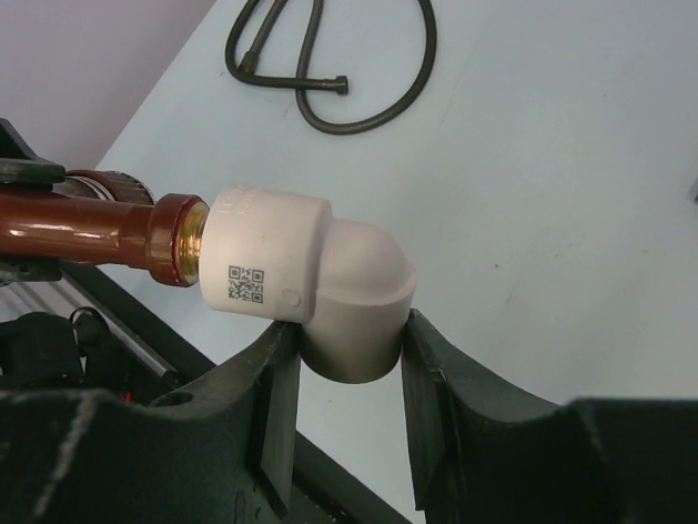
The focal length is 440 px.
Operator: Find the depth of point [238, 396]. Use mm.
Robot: 72 millimetres
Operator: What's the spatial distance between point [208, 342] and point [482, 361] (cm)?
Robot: 30.6 centimetres
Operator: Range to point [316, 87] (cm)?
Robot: 54.9 centimetres
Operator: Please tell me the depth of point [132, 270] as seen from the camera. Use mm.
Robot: 571 millimetres
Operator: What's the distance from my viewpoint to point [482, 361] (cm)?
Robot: 40.8 centimetres
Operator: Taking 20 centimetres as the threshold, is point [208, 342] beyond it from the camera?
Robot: yes
